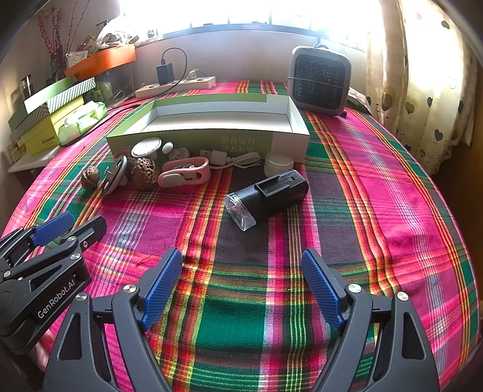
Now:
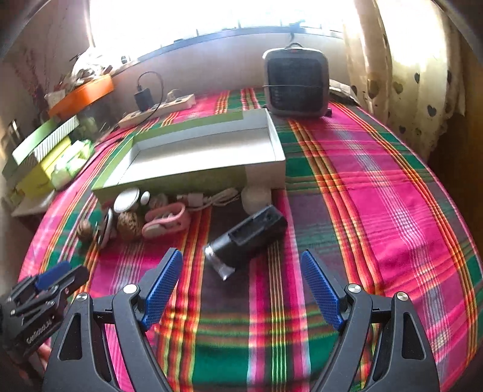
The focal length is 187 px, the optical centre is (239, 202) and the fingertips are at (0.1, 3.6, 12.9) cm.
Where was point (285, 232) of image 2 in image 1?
[304, 198]
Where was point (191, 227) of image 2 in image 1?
[210, 182]
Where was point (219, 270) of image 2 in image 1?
[239, 222]
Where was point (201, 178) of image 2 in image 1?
[226, 139]
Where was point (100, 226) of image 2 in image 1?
[111, 172]
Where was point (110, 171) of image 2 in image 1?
[128, 125]
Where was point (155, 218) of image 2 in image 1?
[175, 168]
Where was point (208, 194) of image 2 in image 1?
[231, 155]
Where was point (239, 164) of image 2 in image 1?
[268, 130]
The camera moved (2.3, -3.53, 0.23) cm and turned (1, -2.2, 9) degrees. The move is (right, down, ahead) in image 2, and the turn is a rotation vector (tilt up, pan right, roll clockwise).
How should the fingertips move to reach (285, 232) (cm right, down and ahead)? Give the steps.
Match in image 1: (304, 198)
Lens distortion: small
Without the rotation = (304, 198) rotated by (-1, 2.2, -9) degrees = (311, 190)
Parallax in y = 190 − 232 = -42 px
Pixels from centre = 190 − 202 = -12 px
Depth = (focal length × move down − pixels from centre × move ahead) ÷ parallax = (187 × (-3.53) − (-12) × 0.23) ÷ (-42) = (-660.11 − (-2.76)) ÷ (-42) = -657.35 ÷ (-42) = 15.7 cm
Right of the camera = (x − centre x) × depth ÷ focal length = (285 − 239) × 15.7 ÷ 187 = 3.9 cm
Down from the camera = (y − centre y) × depth ÷ focal length = (232 − 202) × 15.7 ÷ 187 = 2.5 cm
From the fingertips = (right, down, depth) − fingertips = (3.9, 2.5, 15.7) − (0.1, 3.6, 12.9) = (3.8, -1.1, 2.8) cm
Is that point where the fingertips would close? no
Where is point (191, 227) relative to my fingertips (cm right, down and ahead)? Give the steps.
Match in image 1: (210, 182)
Lens distortion: small
Without the rotation = (210, 182) rotated by (-1, 2.2, -9) degrees = (215, 190)
Parallax in y = 190 − 227 = -37 px
Pixels from centre = 190 − 202 = -12 px
Depth = (focal length × move down − pixels from centre × move ahead) ÷ parallax = (187 × (-3.53) − (-12) × 0.23) ÷ (-37) = (-660.11 − (-2.76)) ÷ (-37) = -657.35 ÷ (-37) = 17.8 cm
Right of the camera ≈ -4.8 cm
Down from the camera ≈ 2.4 cm
From the fingertips = (right, down, depth) − fingertips = (-4.8, 2.4, 17.8) − (0.1, 3.6, 12.9) = (-4.9, -1.2, 4.9) cm
Is that point where the fingertips would close? no
